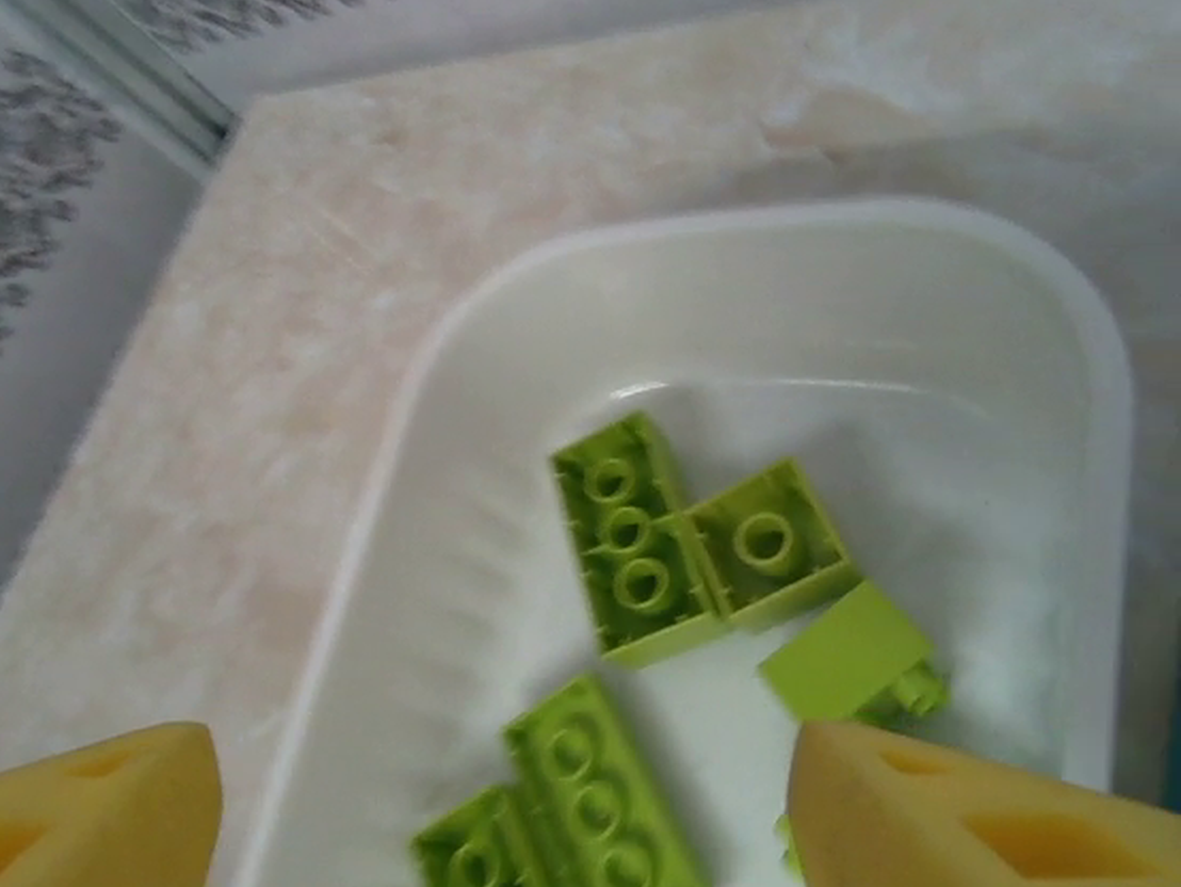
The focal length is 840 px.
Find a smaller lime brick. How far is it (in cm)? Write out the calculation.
Location: (855, 664)
Edge pixels: (816, 623), (894, 719)
Apparent span = sqrt((894 - 816)^2 + (719 - 623)^2) = 124 px
Physical span: about 2.6 cm
Distance = focal length * physical span / apparent span = 840 * 2.6 / 124 = 17.6 cm
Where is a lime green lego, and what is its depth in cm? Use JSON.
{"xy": [634, 881], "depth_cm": 20.0}
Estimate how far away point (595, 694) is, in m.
0.219
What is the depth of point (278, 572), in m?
0.331
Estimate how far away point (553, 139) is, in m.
0.343
